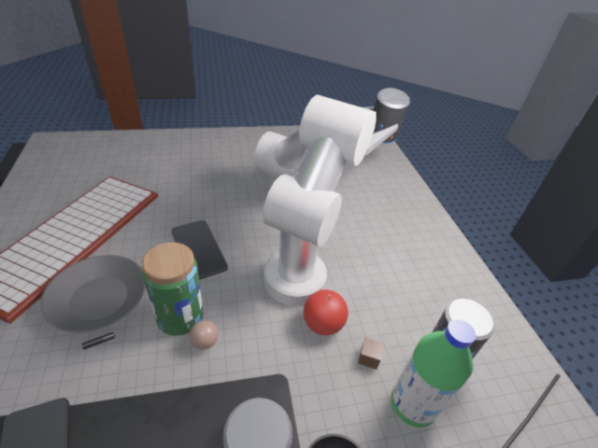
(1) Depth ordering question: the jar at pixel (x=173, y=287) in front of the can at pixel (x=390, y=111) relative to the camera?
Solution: yep
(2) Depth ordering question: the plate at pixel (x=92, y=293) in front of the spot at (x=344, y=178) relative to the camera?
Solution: yep
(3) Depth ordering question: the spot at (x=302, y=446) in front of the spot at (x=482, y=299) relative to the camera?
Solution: yep
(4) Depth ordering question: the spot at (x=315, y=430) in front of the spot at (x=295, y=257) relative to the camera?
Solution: yep
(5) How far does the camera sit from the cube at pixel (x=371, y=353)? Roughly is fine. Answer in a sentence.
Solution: The range from the camera to the cube at pixel (x=371, y=353) is 57 cm.
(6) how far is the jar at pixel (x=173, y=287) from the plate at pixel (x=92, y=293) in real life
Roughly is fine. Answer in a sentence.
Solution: The vector from the plate at pixel (x=92, y=293) to the jar at pixel (x=173, y=287) has a length of 22 cm.
